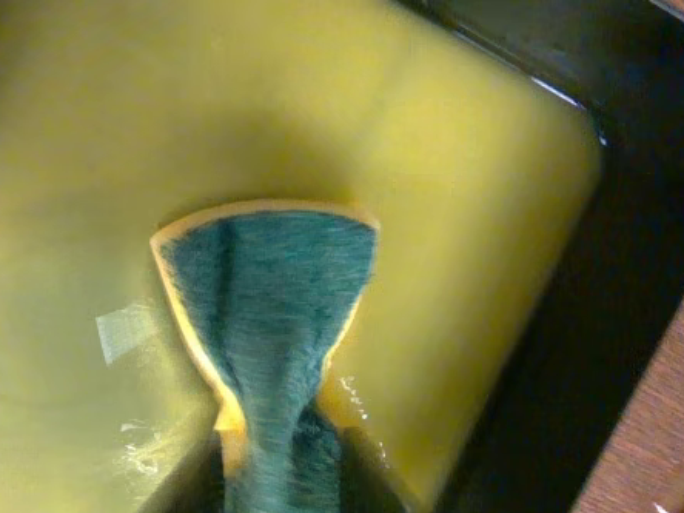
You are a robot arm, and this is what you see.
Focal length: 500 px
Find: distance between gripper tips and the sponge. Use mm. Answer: ~44 mm
